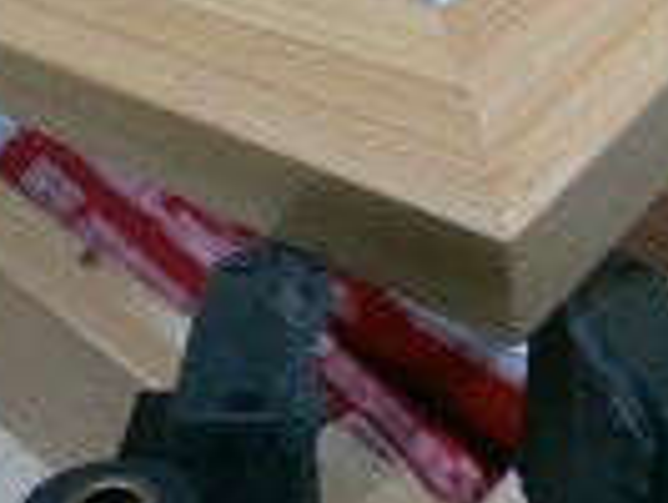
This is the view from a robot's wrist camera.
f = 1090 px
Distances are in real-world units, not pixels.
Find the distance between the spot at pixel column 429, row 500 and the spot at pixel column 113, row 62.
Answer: Roughly 2.6 in.
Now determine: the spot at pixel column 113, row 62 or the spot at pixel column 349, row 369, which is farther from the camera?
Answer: It's the spot at pixel column 349, row 369.
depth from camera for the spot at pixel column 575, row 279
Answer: About 3.8 in from the camera.
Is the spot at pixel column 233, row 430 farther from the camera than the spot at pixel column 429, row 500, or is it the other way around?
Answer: It would be the spot at pixel column 429, row 500.
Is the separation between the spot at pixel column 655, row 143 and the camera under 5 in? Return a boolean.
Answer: True
